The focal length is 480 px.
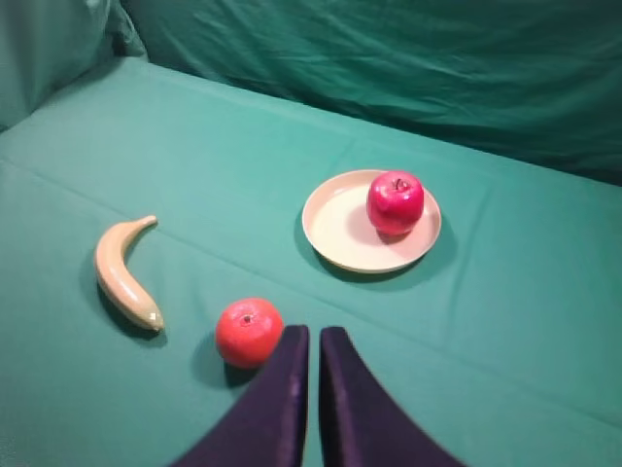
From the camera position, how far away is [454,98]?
756 mm

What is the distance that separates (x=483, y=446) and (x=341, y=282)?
0.235 meters

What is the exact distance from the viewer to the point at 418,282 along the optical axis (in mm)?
597

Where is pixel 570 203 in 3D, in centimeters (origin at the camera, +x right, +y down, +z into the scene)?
(35.8, -3.0, 66.6)

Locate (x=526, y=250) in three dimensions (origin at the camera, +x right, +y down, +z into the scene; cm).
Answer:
(27.7, 3.2, 61.8)

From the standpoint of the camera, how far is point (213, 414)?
0.506 m

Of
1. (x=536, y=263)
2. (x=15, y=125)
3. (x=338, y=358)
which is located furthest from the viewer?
(x=15, y=125)

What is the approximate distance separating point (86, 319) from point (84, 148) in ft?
1.203

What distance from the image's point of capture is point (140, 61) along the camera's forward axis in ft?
3.395

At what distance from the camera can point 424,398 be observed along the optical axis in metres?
0.501

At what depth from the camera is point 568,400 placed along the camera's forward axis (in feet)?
1.603

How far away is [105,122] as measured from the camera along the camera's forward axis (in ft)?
2.921

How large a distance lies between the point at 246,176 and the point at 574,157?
49.8 cm

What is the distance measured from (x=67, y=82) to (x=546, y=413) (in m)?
1.013

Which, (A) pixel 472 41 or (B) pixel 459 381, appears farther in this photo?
(A) pixel 472 41

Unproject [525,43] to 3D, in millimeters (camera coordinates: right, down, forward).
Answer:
(290, -245, 651)

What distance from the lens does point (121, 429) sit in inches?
19.79

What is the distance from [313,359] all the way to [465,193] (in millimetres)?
335

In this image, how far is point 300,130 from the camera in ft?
2.705

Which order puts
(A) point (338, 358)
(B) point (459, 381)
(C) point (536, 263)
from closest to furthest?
1. (A) point (338, 358)
2. (B) point (459, 381)
3. (C) point (536, 263)

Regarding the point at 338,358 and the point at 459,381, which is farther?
the point at 459,381

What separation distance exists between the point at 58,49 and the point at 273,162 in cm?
51.2
